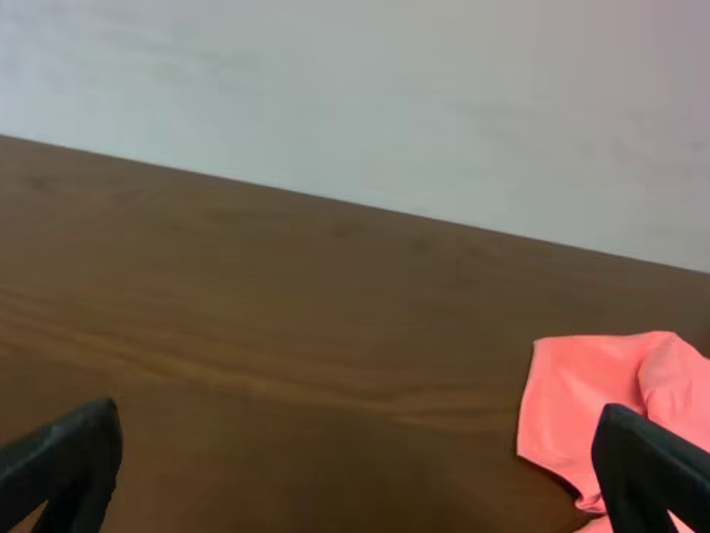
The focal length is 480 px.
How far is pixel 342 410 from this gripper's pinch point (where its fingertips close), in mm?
234

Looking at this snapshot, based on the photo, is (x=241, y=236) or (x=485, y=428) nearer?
(x=485, y=428)

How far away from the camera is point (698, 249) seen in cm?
62.7

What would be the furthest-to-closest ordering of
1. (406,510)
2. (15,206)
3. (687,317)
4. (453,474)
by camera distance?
1. (687,317)
2. (15,206)
3. (453,474)
4. (406,510)

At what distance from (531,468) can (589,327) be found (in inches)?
8.21

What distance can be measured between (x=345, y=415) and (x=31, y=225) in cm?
33.8

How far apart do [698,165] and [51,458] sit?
0.694m

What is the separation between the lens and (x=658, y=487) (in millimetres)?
76

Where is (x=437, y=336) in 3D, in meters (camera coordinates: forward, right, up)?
(0.409, 0.070, -0.060)

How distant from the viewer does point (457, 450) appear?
1.022ft

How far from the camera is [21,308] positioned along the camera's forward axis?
34.4 centimetres

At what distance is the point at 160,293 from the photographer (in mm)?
387

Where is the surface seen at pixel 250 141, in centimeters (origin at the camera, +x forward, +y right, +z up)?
(58.0, -12.6, 15.1)

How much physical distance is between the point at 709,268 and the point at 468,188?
13.96 inches

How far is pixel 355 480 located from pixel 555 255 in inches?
16.99

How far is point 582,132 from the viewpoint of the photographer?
0.557 meters

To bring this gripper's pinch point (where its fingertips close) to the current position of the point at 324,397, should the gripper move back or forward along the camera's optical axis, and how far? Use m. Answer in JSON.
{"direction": "forward", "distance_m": 0.233}

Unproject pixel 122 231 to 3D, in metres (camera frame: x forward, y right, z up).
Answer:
(0.455, -0.221, 0.033)

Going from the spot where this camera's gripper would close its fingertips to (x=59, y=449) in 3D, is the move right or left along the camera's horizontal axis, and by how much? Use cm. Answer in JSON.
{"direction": "left", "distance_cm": 4.8}

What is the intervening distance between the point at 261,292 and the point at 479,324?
7.81 inches

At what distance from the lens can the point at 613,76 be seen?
0.525 meters

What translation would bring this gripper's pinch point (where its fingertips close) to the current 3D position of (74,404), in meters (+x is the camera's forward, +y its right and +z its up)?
(0.190, -0.167, -0.048)

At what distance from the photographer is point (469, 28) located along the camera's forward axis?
50.9 centimetres

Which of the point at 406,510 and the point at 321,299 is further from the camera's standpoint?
the point at 321,299

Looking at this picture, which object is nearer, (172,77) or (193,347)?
(193,347)

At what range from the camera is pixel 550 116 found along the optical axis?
1.803 ft

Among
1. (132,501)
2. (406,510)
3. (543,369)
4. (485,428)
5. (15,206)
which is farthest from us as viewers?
(15,206)
